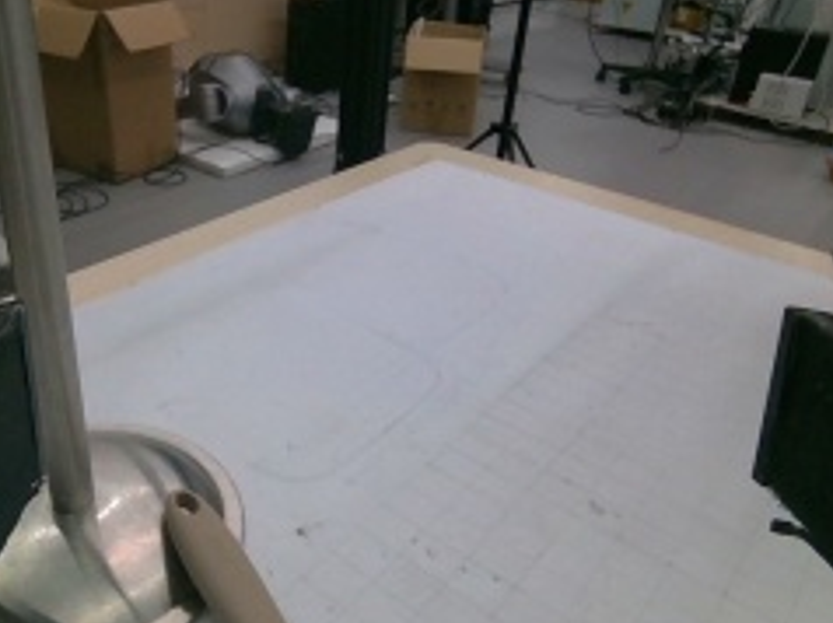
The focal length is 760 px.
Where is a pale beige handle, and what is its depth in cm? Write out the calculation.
Position in the image: (222, 572)
Endpoints: (221, 621), (268, 592)
Apparent span = sqrt((268 - 221)**2 + (621 - 592)**2) = 55 px
Physical span ~ 2.1 cm
Depth = focal length * physical span / apparent span = 760 * 2.1 / 55 = 29.0 cm
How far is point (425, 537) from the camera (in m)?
0.35
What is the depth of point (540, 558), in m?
0.34
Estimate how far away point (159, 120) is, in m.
2.48
